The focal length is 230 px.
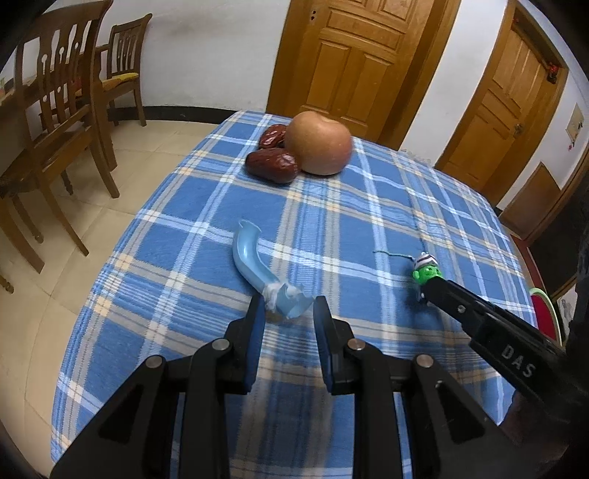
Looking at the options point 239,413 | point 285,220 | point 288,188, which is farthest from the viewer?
point 288,188

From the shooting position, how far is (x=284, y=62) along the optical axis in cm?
109.5

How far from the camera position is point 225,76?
1.137 m

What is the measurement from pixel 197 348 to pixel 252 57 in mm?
1527

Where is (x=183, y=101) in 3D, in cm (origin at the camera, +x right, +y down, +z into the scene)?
(-78.1, -103.1, 126.3)

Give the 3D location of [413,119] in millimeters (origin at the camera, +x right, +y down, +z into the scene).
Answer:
(827, -847, 1208)

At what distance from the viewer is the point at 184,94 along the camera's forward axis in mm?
1219

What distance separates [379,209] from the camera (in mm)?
227

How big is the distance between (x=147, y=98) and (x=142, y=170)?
2.534 feet

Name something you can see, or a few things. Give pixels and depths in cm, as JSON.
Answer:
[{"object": "apple", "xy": [318, 144], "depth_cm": 20.1}]

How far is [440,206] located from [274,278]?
0.269 metres

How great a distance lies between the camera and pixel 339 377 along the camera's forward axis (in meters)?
0.065

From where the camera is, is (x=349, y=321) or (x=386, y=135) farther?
(x=386, y=135)

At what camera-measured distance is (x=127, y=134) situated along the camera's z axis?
3.968 feet

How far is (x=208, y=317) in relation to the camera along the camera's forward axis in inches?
4.96

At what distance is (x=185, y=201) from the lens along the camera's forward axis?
0.586 feet

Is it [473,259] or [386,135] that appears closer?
[473,259]

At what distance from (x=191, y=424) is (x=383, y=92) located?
1821mm
